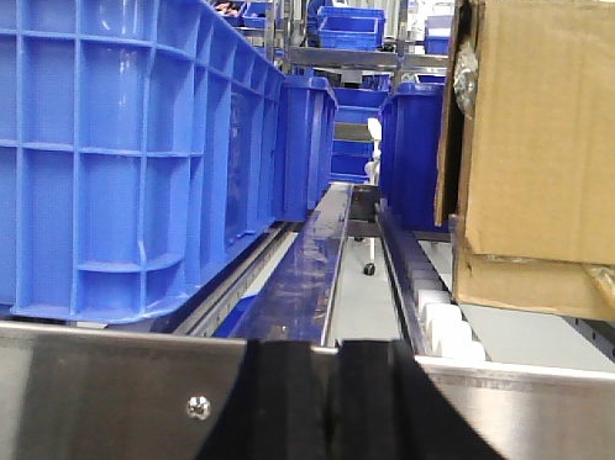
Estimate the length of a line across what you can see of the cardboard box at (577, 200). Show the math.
Actual size ≈ 19.2 cm
Endpoints: (576, 316), (580, 2)
Apparent size = sqrt((580 - 576)^2 + (316 - 2)^2) = 314 px
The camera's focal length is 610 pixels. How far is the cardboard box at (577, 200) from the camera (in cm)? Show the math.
Depth = focal length * actual size / apparent size = 610 * 19.2 / 314 = 37.3 cm
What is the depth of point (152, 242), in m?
0.304
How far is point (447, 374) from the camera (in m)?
0.239
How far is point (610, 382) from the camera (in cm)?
22.5
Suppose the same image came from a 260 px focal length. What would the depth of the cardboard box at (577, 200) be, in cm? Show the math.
Depth = focal length * actual size / apparent size = 260 * 19.2 / 314 = 15.9 cm
